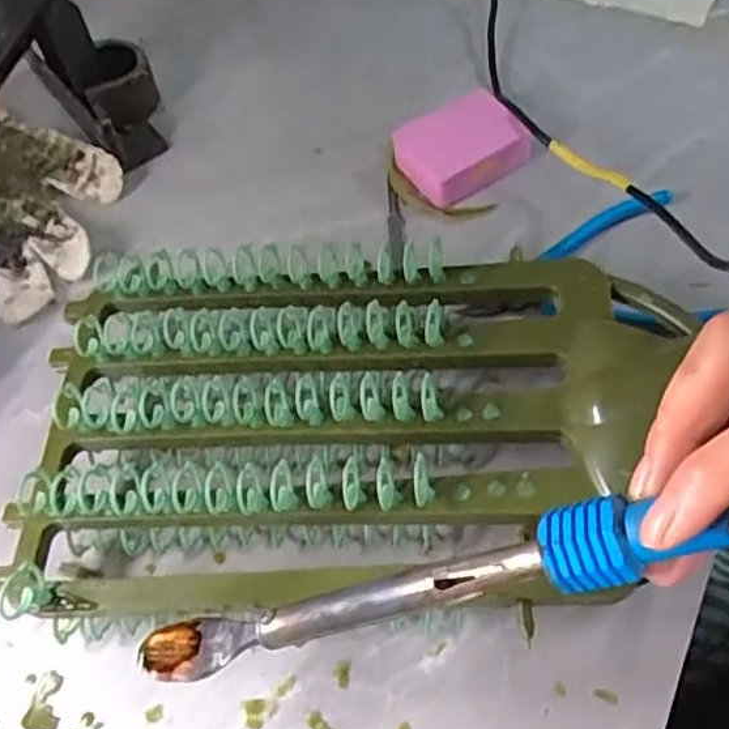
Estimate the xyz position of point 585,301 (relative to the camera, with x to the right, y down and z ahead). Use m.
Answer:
(0.113, -0.032, 0.378)

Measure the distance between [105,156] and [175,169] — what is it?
0.150ft

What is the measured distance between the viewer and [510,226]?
47.9 cm

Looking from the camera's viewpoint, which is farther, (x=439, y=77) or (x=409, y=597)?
(x=439, y=77)

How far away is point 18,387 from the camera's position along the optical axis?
1.508 feet

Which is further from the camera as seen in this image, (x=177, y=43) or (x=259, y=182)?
(x=177, y=43)

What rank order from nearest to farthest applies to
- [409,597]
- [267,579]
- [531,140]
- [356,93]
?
[409,597], [267,579], [531,140], [356,93]

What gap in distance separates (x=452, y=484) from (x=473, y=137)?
24.8 cm

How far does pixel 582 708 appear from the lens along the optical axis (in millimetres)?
315

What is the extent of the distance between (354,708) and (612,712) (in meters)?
0.113

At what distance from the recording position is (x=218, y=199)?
1.759 ft

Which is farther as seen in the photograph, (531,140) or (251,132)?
(251,132)

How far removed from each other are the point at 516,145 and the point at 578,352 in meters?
0.181

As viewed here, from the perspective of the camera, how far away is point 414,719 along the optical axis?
323 millimetres

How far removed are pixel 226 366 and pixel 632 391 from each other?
203mm

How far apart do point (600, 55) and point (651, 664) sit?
1.405 ft

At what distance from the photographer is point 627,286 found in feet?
1.244

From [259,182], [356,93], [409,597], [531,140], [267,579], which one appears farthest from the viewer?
[356,93]

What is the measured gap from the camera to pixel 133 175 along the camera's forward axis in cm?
54.9

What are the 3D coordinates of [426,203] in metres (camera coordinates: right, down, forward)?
(0.041, -0.102, 0.491)

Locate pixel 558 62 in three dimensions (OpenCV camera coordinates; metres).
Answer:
(0.142, -0.217, 0.551)

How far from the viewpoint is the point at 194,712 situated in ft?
1.117

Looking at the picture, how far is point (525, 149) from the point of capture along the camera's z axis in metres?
0.482
